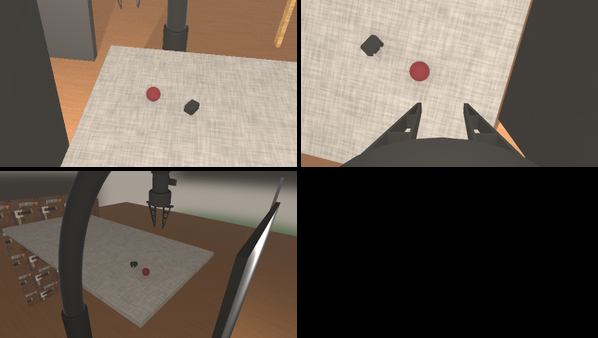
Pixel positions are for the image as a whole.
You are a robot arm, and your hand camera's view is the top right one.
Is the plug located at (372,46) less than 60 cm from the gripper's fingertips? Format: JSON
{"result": true}
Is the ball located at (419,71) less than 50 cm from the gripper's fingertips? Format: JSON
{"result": true}
